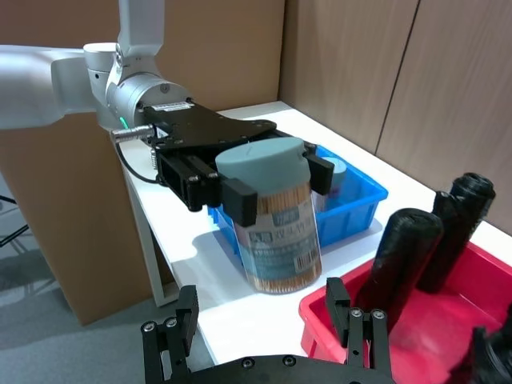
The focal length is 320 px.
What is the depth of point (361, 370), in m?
0.107
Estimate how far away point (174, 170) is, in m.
0.163
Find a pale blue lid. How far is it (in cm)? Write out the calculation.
Position in the image: (273, 166)
Endpoints: (226, 176), (305, 158)
Apparent span = √((305 - 226)² + (176 - 158)²) = 81 px
Actual span ≈ 4.2 cm
Distance = focal length · actual span / apparent span = 320 · 4.2 / 81 = 16.6 cm
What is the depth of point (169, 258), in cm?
43.7
